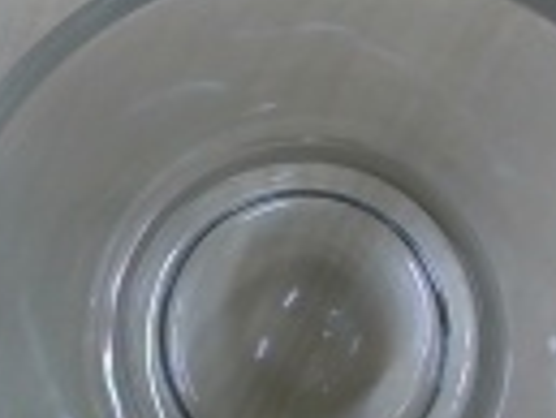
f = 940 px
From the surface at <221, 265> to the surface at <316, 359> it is 21 millimetres.
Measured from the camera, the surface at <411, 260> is 141 millimetres away.
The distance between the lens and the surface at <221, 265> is 147 millimetres.
